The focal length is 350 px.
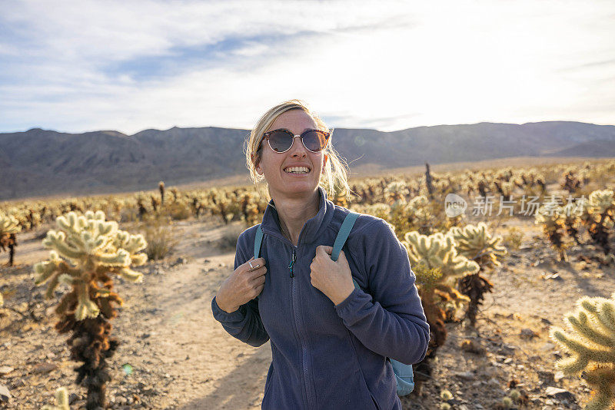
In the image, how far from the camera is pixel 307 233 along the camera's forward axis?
1.53 m

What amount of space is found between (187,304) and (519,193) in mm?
21554

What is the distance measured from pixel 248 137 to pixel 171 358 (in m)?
4.56

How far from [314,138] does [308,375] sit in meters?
1.04

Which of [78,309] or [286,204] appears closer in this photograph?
[286,204]

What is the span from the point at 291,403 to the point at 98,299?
351 centimetres

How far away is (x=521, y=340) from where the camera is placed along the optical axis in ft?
18.3

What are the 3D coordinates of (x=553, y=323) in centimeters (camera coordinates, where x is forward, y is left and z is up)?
(618, -430, -207)

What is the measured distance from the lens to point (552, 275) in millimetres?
8570

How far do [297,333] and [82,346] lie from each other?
12.0 feet

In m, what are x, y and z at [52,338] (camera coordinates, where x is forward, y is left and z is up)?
(5.96, 4.29, -2.26)

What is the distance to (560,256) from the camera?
962 centimetres

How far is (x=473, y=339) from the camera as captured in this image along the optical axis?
5504mm

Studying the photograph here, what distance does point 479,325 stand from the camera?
20.2 feet

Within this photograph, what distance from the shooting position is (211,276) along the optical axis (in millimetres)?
9188

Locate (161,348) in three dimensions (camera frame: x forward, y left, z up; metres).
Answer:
(5.70, 2.35, -2.30)

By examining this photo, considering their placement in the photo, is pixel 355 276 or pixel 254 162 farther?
pixel 254 162

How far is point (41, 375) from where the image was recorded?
489 centimetres

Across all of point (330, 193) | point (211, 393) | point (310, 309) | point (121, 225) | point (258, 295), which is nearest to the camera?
point (310, 309)

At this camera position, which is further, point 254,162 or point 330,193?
point 330,193

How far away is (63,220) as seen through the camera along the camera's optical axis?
4.16 meters

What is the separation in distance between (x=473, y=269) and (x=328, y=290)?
3.61 meters

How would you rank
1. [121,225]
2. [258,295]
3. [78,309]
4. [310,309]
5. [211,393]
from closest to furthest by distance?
[310,309] < [258,295] < [78,309] < [211,393] < [121,225]
